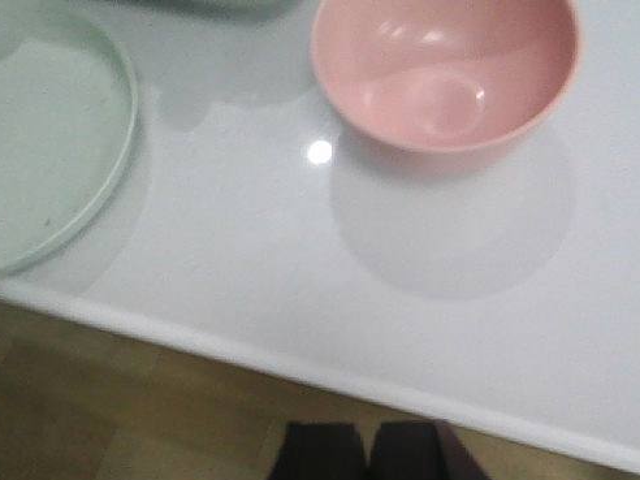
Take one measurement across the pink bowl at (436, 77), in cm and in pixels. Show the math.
Real size ≈ 13.0 cm
Edge pixels: (318, 77), (569, 77)
Apparent size = 569 − 318 = 251 px
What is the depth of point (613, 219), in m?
0.353
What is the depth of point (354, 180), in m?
0.368
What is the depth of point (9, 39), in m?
0.401
